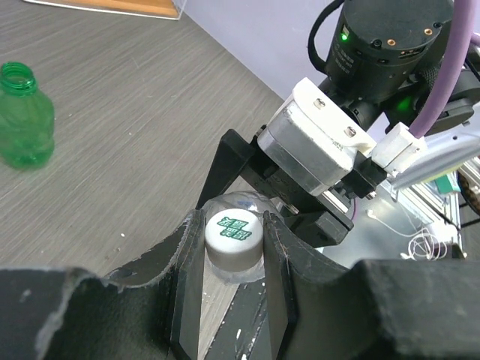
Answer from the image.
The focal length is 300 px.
Working left-to-right across the frame, which of the white cap @ (234, 230) and the green bottle @ (27, 144) gets handled last, the white cap @ (234, 230) or the green bottle @ (27, 144)? the white cap
After turning the printed photo 180 degrees, which side of the white cap @ (234, 230) is the green bottle @ (27, 144) on, right or left? right
